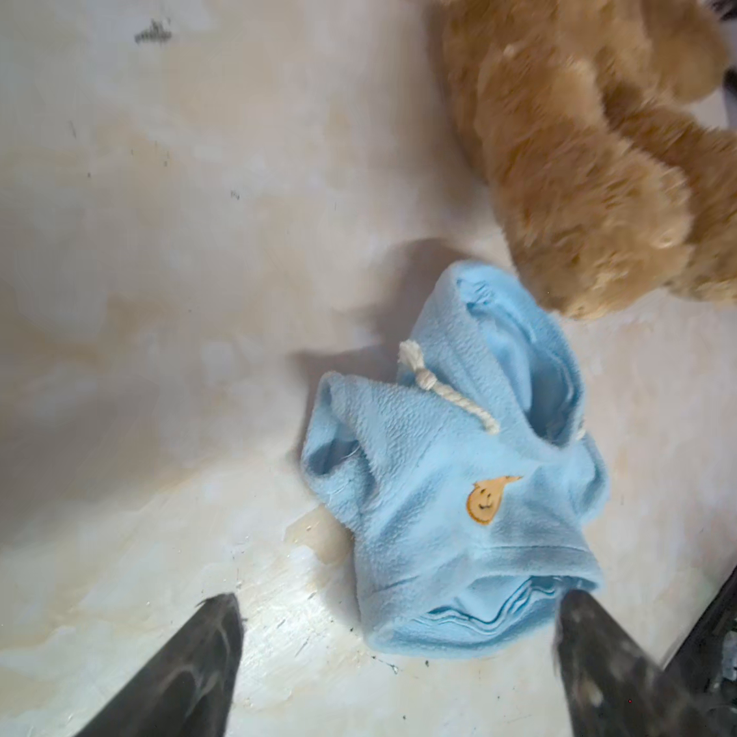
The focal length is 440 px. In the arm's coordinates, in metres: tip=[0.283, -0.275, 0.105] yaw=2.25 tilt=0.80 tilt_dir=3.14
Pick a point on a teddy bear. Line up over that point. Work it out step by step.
Teddy bear: pixel (637, 201)
Where the gripper would land: (259, 536)
Gap right in the image ~ 0.083 m
Gap up in the image ~ 0.106 m
Image right, in the arm's axes = (cos(yaw), sin(yaw)) = (cos(2.25), sin(2.25)) = (-0.628, 0.778)
Image up, in the arm's axes = (-sin(yaw), cos(yaw)) = (-0.778, -0.628)
Move = gap right * image right + gap up * image up = 0.083 * (-0.628, 0.778) + 0.106 * (-0.778, -0.628) = (-0.135, -0.002) m
Target = tip + move = (0.283, -0.275) + (-0.135, -0.002) = (0.148, -0.277) m
Distance to move = sqrt((-0.135)**2 + (-0.002)**2) = 0.135 m
Lined up before the move (within 0.02 m)? 0.135 >= 0.02, so no
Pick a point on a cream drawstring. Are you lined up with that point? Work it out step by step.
Cream drawstring: pixel (412, 353)
Where the gripper would land: (259, 536)
Gap right in the image ~ 0.054 m
Gap up in the image ~ 0.070 m
Image right, in the arm's axes = (cos(yaw), sin(yaw)) = (cos(2.25), sin(2.25)) = (-0.628, 0.778)
Image up, in the arm's axes = (-sin(yaw), cos(yaw)) = (-0.778, -0.628)
Move = gap right * image right + gap up * image up = 0.054 * (-0.628, 0.778) + 0.070 * (-0.778, -0.628) = (-0.088, -0.002) m
Target = tip + move = (0.283, -0.275) + (-0.088, -0.002) = (0.195, -0.277) m
Distance to move = sqrt((-0.088)**2 + (-0.002)**2) = 0.088 m
Lined up (within 0.02 m)? 0.088 >= 0.02, so no
